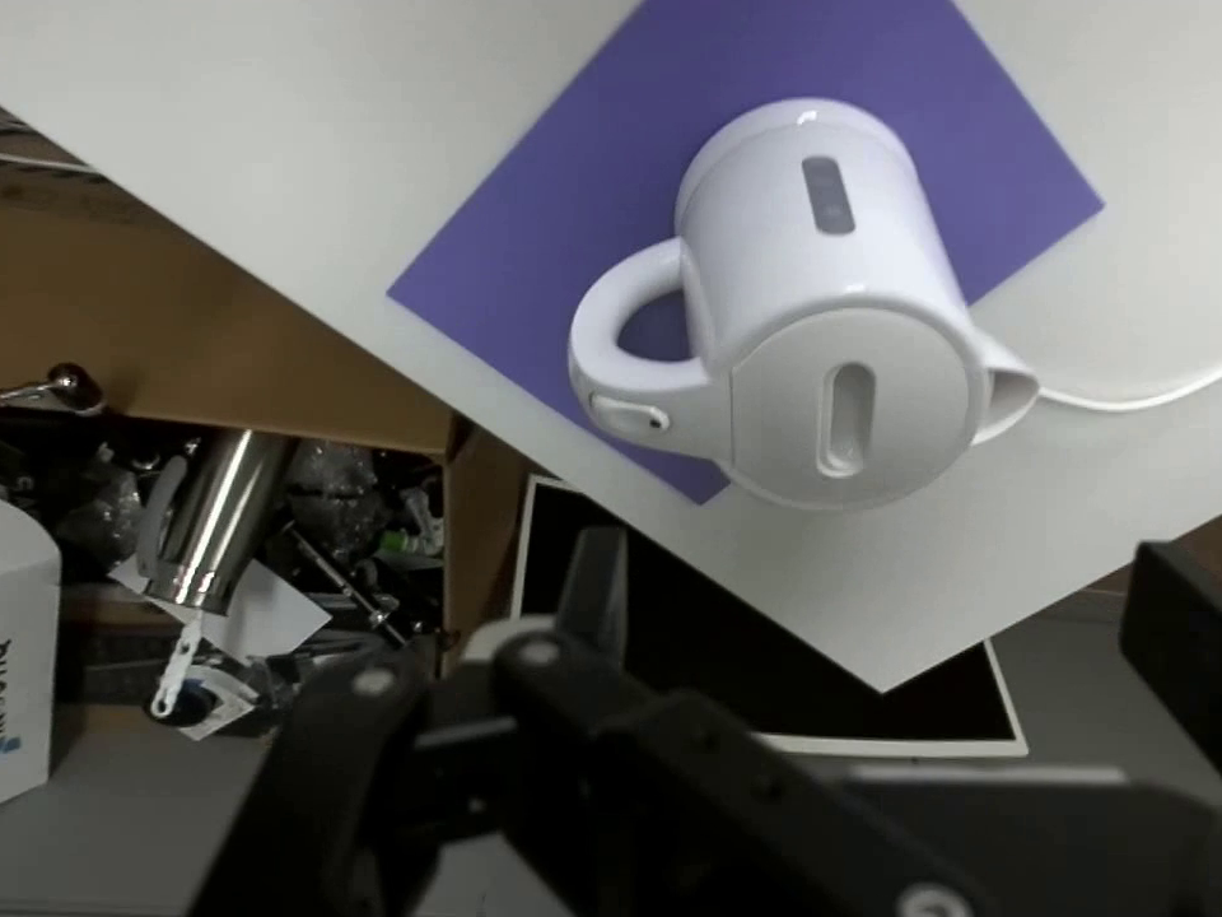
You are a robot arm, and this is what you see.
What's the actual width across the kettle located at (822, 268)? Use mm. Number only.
170

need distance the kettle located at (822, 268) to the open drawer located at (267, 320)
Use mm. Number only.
821

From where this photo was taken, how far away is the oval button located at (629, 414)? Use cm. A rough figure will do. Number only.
39

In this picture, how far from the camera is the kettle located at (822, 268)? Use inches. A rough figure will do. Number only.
14

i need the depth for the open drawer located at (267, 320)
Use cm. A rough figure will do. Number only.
100

